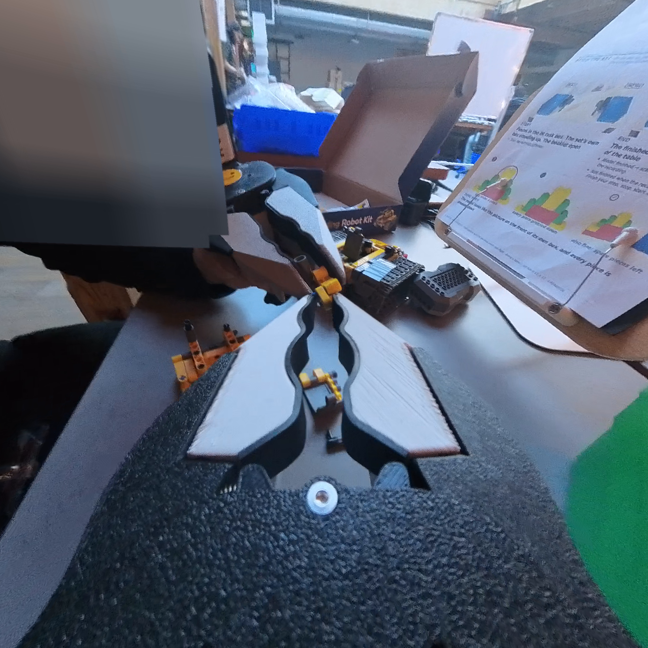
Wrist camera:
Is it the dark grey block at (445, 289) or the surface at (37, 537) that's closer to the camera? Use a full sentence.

Of the dark grey block at (445, 289) and the surface at (37, 537), the shallower in depth is the surface at (37, 537).

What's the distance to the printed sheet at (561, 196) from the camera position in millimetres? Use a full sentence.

The distance from the camera to the printed sheet at (561, 196) is 311 mm.

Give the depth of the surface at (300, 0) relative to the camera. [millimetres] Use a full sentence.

The depth at the surface at (300, 0) is 4546 mm.

